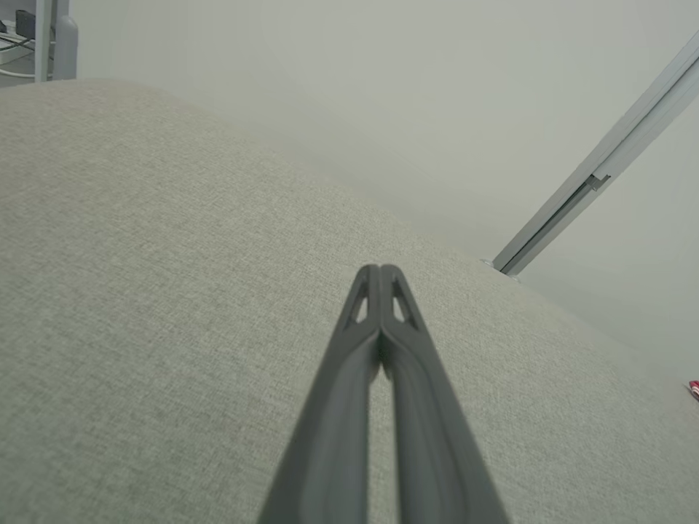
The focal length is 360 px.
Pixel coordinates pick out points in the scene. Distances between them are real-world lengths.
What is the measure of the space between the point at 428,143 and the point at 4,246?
23.40 inches

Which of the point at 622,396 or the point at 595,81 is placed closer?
the point at 622,396

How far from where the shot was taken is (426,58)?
0.574m

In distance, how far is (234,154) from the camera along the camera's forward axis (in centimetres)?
36.9

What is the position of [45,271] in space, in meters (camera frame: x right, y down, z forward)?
(-0.154, 0.005, 0.193)

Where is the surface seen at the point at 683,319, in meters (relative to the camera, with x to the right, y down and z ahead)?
(0.714, 0.125, 0.679)

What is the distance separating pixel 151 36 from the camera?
0.690m

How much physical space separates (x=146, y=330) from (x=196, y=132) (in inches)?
10.05

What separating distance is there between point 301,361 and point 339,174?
565 millimetres

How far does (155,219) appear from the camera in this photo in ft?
0.823

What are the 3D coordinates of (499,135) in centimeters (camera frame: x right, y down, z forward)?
(26.5, -22.5, 60.1)

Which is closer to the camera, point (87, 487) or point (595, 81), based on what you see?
point (87, 487)

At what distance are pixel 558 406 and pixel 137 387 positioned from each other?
11.30 inches

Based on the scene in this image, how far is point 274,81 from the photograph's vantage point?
66.8 cm

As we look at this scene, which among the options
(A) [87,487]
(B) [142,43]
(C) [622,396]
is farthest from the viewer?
(B) [142,43]

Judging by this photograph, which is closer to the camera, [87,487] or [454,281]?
[87,487]

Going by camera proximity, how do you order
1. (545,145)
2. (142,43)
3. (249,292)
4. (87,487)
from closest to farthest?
(87,487) → (249,292) → (545,145) → (142,43)

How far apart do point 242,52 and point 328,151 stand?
231 mm

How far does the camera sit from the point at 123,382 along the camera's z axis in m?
0.170

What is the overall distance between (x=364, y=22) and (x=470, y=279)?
1.552 feet

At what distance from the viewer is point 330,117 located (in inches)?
26.44

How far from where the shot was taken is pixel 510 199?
25.77 inches

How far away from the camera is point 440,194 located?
69.0 centimetres
